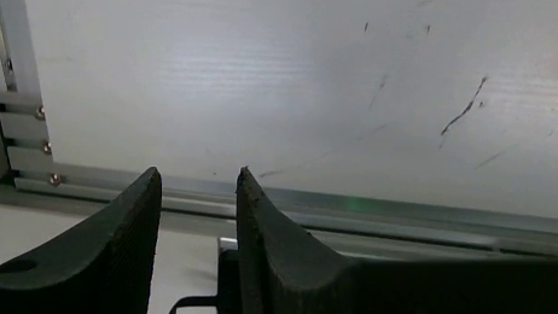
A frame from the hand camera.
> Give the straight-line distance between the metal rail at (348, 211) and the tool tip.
around 7.9 in
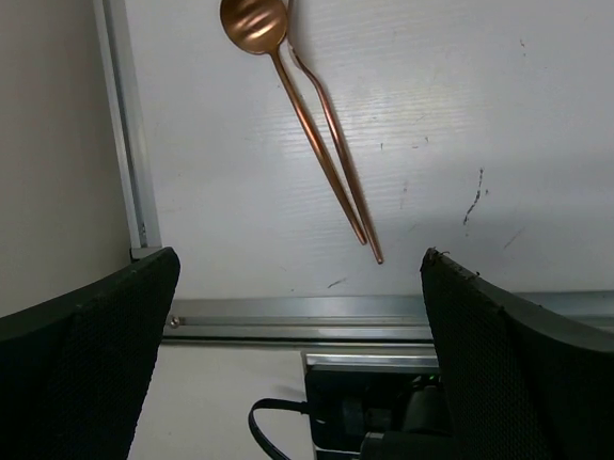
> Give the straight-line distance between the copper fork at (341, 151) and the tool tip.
around 6.9 in
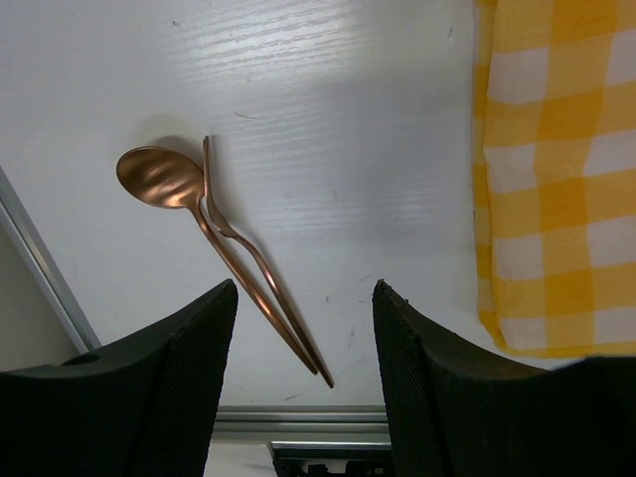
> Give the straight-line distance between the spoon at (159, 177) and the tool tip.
around 5.0 in
